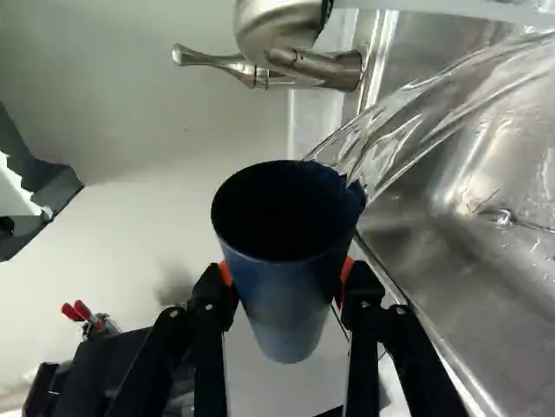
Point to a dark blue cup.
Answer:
(290, 300)

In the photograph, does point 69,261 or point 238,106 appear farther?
point 69,261

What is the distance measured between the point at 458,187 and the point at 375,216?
16.2cm

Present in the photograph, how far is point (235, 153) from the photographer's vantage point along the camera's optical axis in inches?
18.20

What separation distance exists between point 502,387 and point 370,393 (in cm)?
26.5

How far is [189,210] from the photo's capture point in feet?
1.681

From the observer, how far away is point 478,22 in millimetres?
268

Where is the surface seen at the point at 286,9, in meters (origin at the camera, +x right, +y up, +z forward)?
(0.001, 0.119, 0.117)

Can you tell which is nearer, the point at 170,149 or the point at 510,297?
the point at 510,297

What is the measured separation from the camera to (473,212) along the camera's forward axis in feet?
1.249

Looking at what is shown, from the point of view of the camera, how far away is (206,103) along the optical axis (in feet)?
1.292

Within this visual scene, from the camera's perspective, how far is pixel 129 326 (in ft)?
2.306

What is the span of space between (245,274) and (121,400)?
0.068 metres

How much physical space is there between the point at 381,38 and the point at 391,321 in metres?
0.353

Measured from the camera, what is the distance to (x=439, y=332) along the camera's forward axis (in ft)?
0.875

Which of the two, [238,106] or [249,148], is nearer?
[238,106]

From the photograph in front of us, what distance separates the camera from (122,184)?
1.424ft

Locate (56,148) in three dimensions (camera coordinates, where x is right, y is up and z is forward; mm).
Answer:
(-415, 124, 366)
